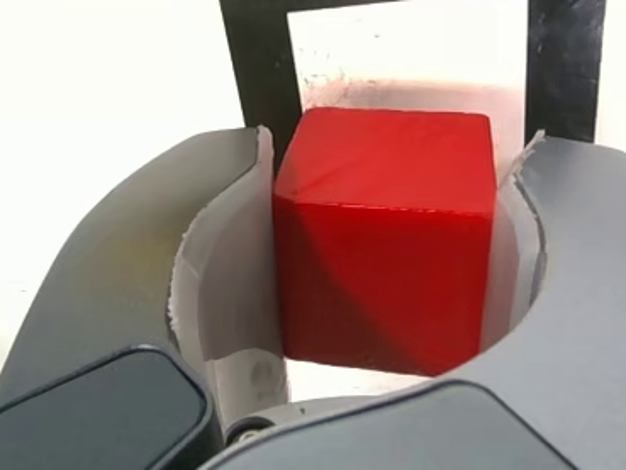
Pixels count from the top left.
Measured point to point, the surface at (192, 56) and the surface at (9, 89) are 0.06 meters apart.
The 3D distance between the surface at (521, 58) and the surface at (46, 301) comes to 0.14 meters.
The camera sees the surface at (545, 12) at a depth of 0.16 meters.
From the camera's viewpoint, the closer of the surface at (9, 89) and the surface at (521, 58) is the surface at (521, 58).
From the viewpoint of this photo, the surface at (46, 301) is 0.08 meters away.
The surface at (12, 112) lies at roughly 0.21 meters from the camera.
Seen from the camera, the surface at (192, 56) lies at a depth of 0.19 meters.
